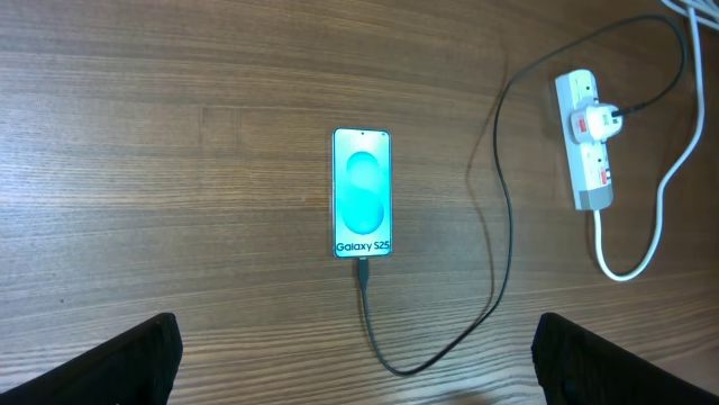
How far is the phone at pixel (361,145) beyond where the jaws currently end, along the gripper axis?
33.4 cm.
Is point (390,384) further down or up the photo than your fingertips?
Down.
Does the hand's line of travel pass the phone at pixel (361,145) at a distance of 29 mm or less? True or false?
False.
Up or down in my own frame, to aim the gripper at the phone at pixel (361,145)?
Down.
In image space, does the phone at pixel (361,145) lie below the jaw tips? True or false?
False.
